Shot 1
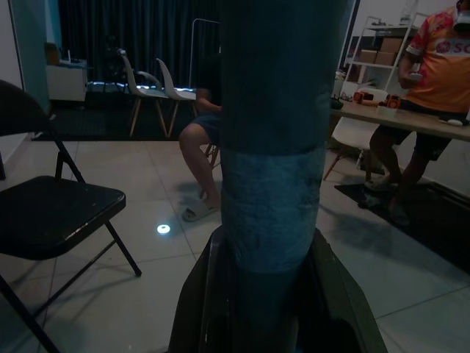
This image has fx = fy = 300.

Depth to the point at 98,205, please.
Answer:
899 millimeters
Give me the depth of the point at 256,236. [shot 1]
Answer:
77 millimeters
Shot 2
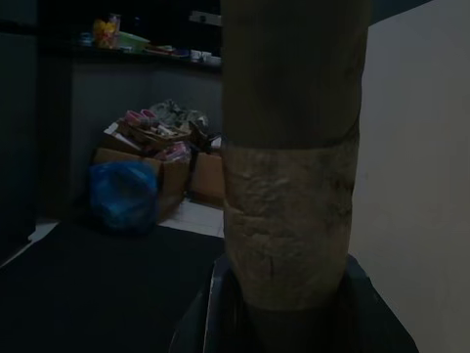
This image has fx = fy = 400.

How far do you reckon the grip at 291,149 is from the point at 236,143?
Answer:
10 millimeters
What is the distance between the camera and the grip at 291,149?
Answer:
66 millimeters
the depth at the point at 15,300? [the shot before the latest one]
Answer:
776 millimeters
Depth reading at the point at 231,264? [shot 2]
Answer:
80 millimeters
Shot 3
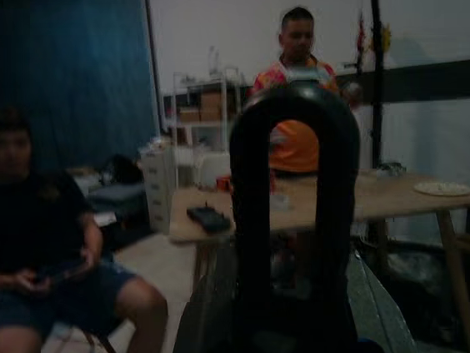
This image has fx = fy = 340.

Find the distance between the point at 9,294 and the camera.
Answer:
1045 millimeters
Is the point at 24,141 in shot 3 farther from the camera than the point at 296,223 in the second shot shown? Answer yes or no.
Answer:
yes
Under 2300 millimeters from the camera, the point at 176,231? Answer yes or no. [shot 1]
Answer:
yes
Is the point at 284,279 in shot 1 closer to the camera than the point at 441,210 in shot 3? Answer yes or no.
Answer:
yes
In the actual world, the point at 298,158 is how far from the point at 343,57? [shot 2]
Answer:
17 millimeters
